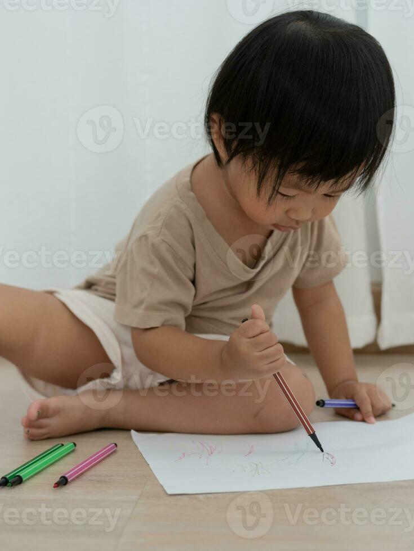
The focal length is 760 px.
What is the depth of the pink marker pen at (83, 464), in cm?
77.5
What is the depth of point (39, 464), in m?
0.78
